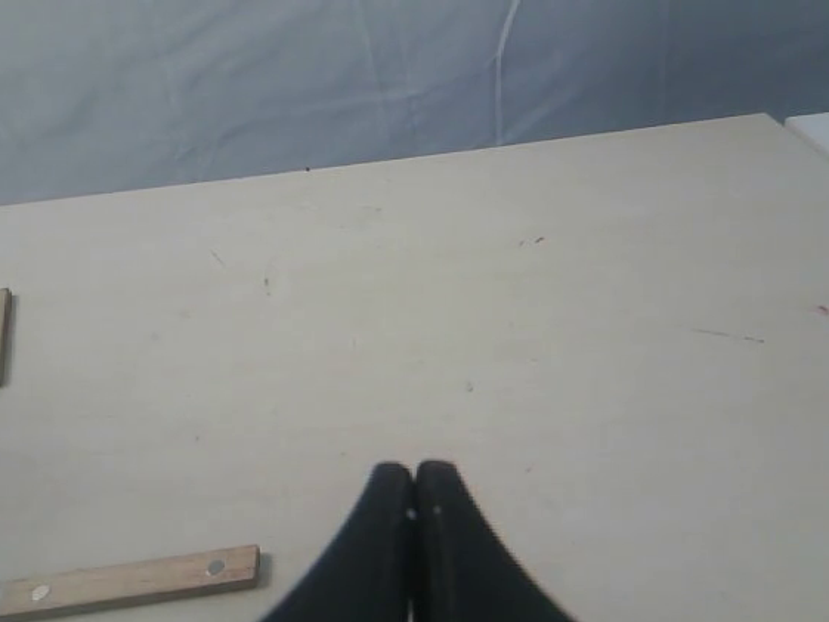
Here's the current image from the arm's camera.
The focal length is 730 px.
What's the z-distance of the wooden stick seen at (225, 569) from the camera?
about 32.4 cm
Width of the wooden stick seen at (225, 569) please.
about 1.9 cm
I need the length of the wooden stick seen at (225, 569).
about 11.2 cm
